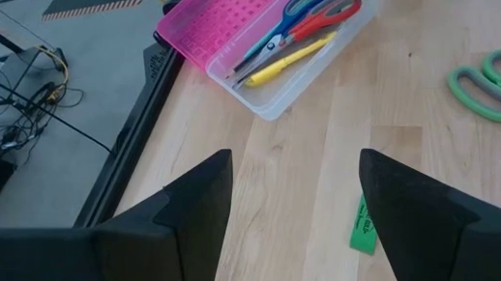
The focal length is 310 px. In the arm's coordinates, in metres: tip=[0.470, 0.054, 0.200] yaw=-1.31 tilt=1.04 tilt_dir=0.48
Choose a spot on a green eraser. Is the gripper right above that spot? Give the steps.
Green eraser: pixel (365, 232)
Going straight down, the gripper lands at: (367, 270)
Offset right in the image ≈ 0.004 m
Offset up in the image ≈ 0.029 m
Image right, in the arm's axes = (cos(yaw), sin(yaw)) = (cos(-1.31), sin(-1.31)) = (0.258, -0.966)
Image up, in the arm's axes = (-sin(yaw), cos(yaw)) = (0.966, 0.258)
Move = offset right × image right + offset up × image up = 0.004 × (0.258, -0.966) + 0.029 × (0.966, 0.258) = (0.029, 0.004) m
Goal = tip + move = (0.470, 0.054) + (0.029, 0.004) = (0.499, 0.058) m
Distance to move = √(0.029² + 0.004²) = 0.029 m
Lined up (within 0.02 m)? 0.029 ≥ 0.02, so no
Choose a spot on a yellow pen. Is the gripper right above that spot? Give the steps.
Yellow pen: pixel (261, 77)
Going straight down, the gripper lands at: (367, 270)
Offset right in the image ≈ -0.090 m
Offset up in the image ≈ 0.228 m
Image right, in the arm's axes = (cos(yaw), sin(yaw)) = (cos(-1.31), sin(-1.31)) = (0.258, -0.966)
Image up, in the arm's axes = (-sin(yaw), cos(yaw)) = (0.966, 0.258)
Move = offset right × image right + offset up × image up = -0.090 × (0.258, -0.966) + 0.228 × (0.966, 0.258) = (0.197, 0.146) m
Goal = tip + move = (0.470, 0.054) + (0.197, 0.146) = (0.667, 0.200) m
Distance to move = √(0.197² + 0.146²) = 0.245 m
Lined up (within 0.02 m)? 0.245 ≥ 0.02, so no
